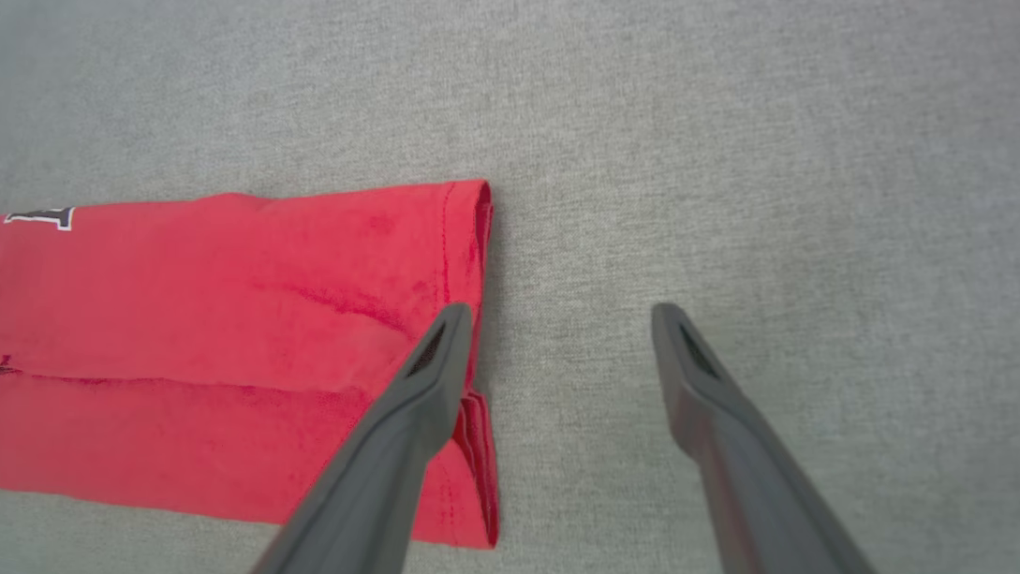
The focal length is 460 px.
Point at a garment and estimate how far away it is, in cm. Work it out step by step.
Position in the image: (237, 333)
Opposite edges: (222, 195), (228, 519)
Size in the image = √((228 - 222)² + (519 - 195)²) = 324 px
Real size ≈ 14.3 cm
Depth = focal length × real size / size in the image = 460 × 14.3 / 324 = 20.3 cm
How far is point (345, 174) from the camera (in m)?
0.200
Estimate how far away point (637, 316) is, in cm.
16.6
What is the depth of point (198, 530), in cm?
20.7
